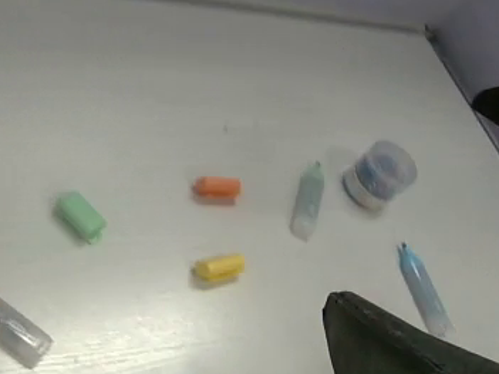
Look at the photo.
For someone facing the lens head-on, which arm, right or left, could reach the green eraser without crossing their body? Right
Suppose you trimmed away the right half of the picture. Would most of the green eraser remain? Yes
